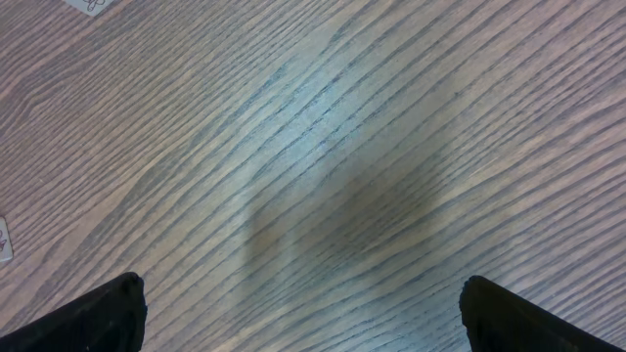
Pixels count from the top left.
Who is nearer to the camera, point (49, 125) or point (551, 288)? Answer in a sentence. That's point (551, 288).
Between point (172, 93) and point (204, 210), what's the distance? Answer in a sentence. That's roughly 0.077m.
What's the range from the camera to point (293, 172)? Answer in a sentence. Point (293, 172) sits about 0.194m away.
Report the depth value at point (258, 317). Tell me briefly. Estimated at 0.201m.
